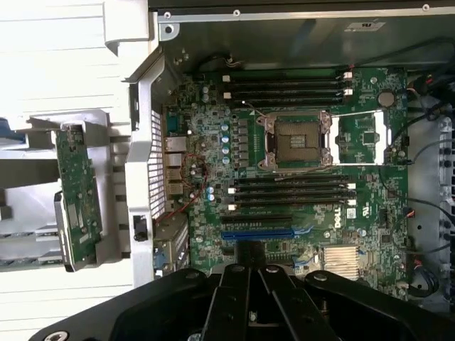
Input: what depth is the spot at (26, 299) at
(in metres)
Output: roughly 0.386 metres
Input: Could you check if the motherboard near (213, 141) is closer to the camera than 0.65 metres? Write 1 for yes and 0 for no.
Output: 1
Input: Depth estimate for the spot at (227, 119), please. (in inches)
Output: roughly 14.0 inches
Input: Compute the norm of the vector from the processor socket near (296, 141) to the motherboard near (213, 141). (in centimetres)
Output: roughly 10.5 centimetres
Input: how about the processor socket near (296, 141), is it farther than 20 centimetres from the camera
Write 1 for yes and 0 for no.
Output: 1
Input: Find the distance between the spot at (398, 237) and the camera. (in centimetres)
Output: roughly 36.2 centimetres
